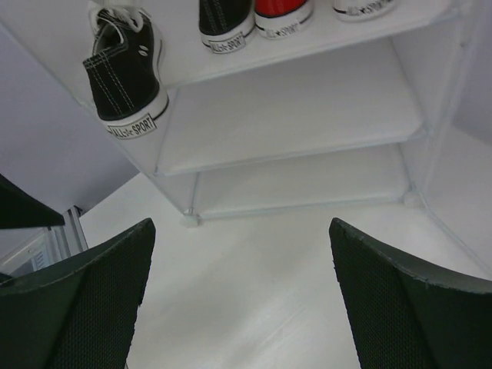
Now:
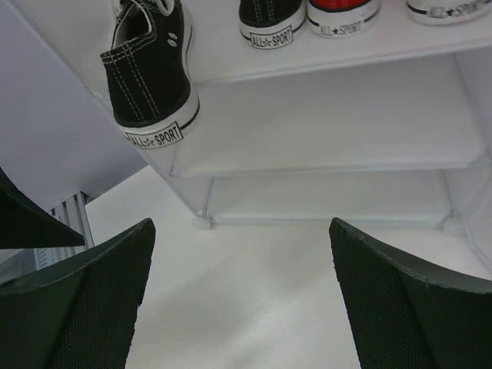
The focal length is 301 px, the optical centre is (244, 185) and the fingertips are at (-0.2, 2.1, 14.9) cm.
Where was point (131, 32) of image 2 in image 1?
[107, 45]
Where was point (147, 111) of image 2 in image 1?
[123, 105]
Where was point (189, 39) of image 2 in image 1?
[159, 51]
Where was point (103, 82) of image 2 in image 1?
[87, 89]
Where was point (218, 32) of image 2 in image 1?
[184, 44]
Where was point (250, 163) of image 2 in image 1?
[225, 155]
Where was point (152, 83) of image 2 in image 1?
[126, 82]
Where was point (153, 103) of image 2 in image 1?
[128, 99]
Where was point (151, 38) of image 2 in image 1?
[123, 47]
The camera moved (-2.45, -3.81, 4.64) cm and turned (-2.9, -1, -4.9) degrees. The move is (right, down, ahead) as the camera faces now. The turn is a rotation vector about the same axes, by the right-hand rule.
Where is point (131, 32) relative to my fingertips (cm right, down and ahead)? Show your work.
Same point in image 1: (107, 45)
Lens distortion: small
Without the rotation = (107, 45) rotated by (2.9, 1, 4.9) degrees = (123, 16)
Shift in y = 16 - 32 = -16 px
Pixels from centre = 16 - 185 = -169 px
Depth = (focal length · move down - pixels from centre · move ahead) / shift = (301 · (-3.81) - (-169) · 4.64) / (-16) = (-1146.81 - (-784.16)) / (-16) = -362.65 / (-16) = 22.7 cm
Right of the camera = (x - centre x) · depth / focal length = (131 - 244) · 22.7 / 301 = -8.5 cm
Down from the camera = (y - centre y) · depth / focal length = (32 - 185) · 22.7 / 301 = -11.5 cm
From the fingertips = (right, down, depth) - fingertips = (-8.5, -11.5, 22.7) - (-0.2, 2.1, 14.9) = (-8.3, -13.6, 7.8) cm
Between the fingers? no
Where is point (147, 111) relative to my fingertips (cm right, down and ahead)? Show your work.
Same point in image 1: (123, 105)
Lens distortion: small
Without the rotation = (123, 105) rotated by (2.9, 1, 4.9) degrees = (135, 79)
Shift in y = 79 - 111 = -32 px
Pixels from centre = 79 - 185 = -106 px
Depth = (focal length · move down - pixels from centre · move ahead) / shift = (301 · (-3.81) - (-106) · 4.64) / (-32) = (-1146.81 - (-491.84)) / (-32) = -654.97 / (-32) = 20.5 cm
Right of the camera = (x - centre x) · depth / focal length = (147 - 244) · 20.5 / 301 = -6.6 cm
Down from the camera = (y - centre y) · depth / focal length = (111 - 185) · 20.5 / 301 = -5.0 cm
From the fingertips = (right, down, depth) - fingertips = (-6.6, -5.0, 20.5) - (-0.2, 2.1, 14.9) = (-6.4, -7.1, 5.6) cm
Between the fingers? no
